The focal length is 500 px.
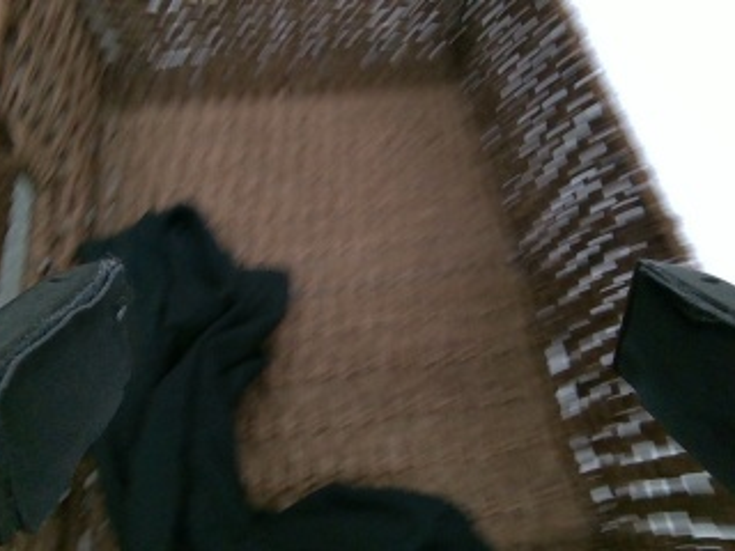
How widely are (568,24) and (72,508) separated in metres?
0.324

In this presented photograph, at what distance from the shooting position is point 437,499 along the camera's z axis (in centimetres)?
20.5

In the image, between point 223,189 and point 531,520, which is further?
point 223,189

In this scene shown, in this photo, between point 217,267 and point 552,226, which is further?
point 552,226

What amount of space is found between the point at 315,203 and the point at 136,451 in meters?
0.179

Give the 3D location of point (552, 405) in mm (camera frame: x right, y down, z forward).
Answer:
(99, 70, 273)

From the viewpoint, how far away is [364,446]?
0.253 meters

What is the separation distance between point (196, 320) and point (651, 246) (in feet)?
0.635

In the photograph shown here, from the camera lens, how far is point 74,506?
0.686ft

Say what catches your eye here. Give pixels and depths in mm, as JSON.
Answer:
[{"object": "cloth", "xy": [187, 379], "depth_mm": 197}]

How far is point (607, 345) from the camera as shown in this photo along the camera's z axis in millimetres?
238

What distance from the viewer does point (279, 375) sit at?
26.3 cm

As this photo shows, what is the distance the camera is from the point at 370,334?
0.279m

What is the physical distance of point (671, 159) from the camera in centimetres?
37.2

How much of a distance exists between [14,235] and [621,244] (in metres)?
0.260

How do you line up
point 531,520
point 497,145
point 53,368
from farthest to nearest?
1. point 497,145
2. point 531,520
3. point 53,368

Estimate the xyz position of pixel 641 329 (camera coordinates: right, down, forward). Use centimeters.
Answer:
(4.7, 0.9, 8.8)

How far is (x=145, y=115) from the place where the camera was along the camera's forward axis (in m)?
0.323
